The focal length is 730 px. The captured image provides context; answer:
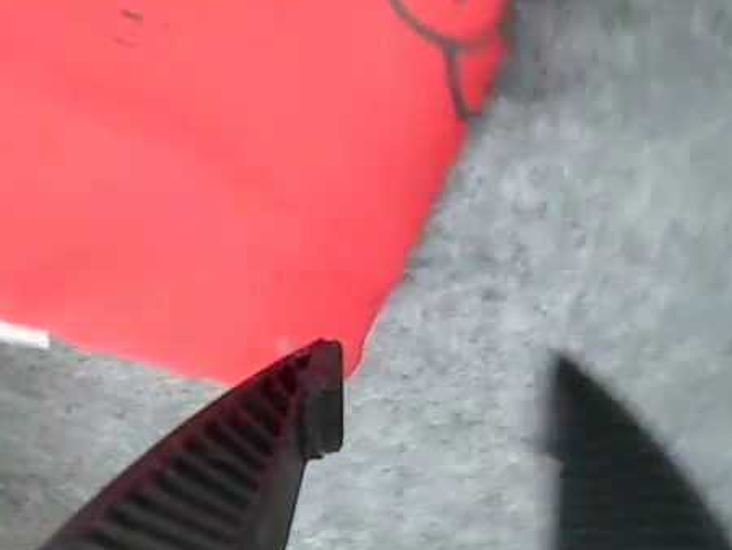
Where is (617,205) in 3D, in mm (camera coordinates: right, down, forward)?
(60, -17, 174)

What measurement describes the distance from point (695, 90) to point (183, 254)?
0.414 feet

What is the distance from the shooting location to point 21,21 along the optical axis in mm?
157

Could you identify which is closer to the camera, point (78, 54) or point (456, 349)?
point (78, 54)

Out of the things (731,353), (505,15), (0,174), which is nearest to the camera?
(505,15)

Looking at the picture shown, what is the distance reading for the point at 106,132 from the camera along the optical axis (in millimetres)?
170

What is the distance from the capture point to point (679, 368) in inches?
7.90

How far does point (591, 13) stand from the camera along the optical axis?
0.150 meters

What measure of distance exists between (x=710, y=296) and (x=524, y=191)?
0.195 feet

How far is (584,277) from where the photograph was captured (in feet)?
0.608

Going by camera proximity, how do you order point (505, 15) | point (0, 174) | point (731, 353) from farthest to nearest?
point (731, 353) → point (0, 174) → point (505, 15)

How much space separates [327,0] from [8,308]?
114 millimetres

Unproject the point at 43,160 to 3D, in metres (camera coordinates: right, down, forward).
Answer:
(-0.075, -0.027, 0.174)

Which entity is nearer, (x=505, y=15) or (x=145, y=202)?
(x=505, y=15)

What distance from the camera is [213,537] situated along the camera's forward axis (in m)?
0.088

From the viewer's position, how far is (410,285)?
0.188 m

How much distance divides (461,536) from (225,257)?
12.5 centimetres

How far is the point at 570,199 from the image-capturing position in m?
0.174

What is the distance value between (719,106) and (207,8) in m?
0.114

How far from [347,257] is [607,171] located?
6.6 centimetres

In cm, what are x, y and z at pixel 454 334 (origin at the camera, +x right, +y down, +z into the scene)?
(2.4, 1.6, 19.6)

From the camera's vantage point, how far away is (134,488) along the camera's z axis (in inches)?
3.69

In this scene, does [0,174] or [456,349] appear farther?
[456,349]
